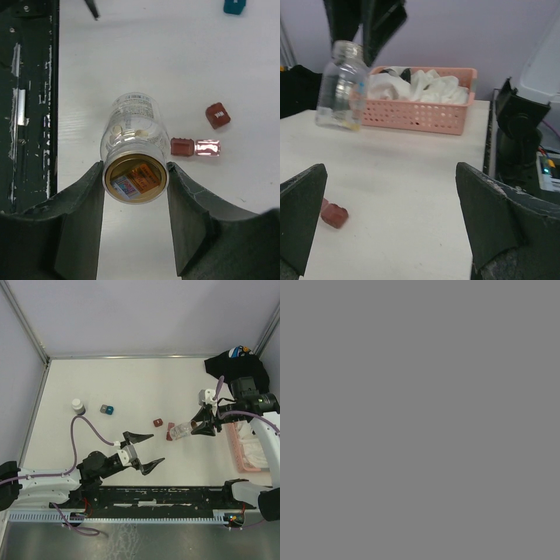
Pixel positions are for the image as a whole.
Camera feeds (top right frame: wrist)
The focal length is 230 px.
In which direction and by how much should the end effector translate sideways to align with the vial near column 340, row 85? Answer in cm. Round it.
left by 5
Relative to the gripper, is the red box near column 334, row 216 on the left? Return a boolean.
true
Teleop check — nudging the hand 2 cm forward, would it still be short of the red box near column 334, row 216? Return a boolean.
true
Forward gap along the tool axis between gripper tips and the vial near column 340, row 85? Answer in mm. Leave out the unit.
113
